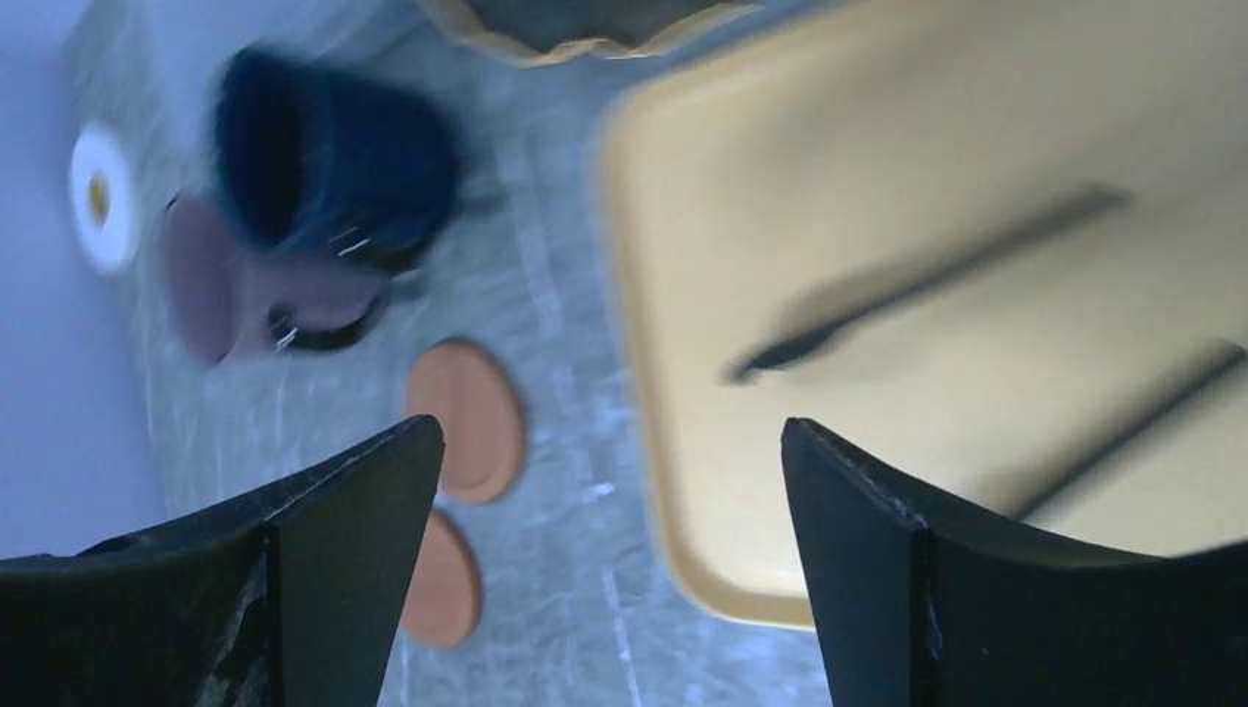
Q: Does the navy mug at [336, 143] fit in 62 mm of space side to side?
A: no
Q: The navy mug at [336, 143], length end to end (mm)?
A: Estimated 114 mm.
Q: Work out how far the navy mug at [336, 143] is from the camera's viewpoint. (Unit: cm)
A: That's 26.3 cm.
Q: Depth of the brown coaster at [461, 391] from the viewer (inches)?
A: 13.6 in from the camera.
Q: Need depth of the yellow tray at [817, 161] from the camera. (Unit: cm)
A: The camera is 23.4 cm from the yellow tray at [817, 161].
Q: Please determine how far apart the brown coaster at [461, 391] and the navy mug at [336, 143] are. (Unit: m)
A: It comes to 0.139 m.
